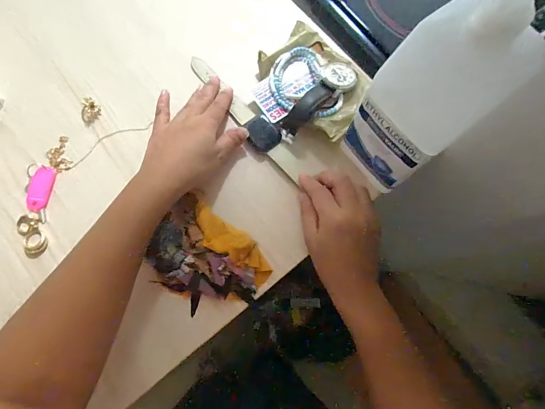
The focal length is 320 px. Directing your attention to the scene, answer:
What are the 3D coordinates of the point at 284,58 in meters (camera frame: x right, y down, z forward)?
(0.015, -0.176, 0.385)

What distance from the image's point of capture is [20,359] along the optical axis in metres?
0.226

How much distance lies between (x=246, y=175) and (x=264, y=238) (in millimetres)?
76

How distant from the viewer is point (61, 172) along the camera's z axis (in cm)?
36.3

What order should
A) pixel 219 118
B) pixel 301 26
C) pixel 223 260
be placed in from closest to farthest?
pixel 223 260 → pixel 219 118 → pixel 301 26

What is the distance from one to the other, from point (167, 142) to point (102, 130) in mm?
127

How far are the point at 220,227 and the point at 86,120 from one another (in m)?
0.214

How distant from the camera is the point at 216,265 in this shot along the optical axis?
32.3cm

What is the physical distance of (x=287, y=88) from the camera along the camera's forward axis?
38.7 cm

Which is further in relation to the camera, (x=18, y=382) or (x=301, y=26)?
(x=301, y=26)

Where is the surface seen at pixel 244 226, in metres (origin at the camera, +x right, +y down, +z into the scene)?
(-0.031, 0.024, 0.354)

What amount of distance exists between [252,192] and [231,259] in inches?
3.29

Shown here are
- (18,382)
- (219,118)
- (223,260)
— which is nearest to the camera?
(18,382)

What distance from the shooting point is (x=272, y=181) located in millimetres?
369

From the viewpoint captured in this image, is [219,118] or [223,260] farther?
[219,118]

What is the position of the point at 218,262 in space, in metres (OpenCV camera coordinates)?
(-0.055, 0.059, 0.324)

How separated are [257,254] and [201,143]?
12.9 cm

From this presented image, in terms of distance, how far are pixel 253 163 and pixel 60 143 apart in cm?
22.6

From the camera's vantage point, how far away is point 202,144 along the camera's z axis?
0.319 metres

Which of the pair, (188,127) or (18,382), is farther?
(188,127)

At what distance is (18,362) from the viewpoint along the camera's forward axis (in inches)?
8.86

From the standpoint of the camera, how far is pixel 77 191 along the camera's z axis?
36.0 cm

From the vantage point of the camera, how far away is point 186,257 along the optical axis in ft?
1.076
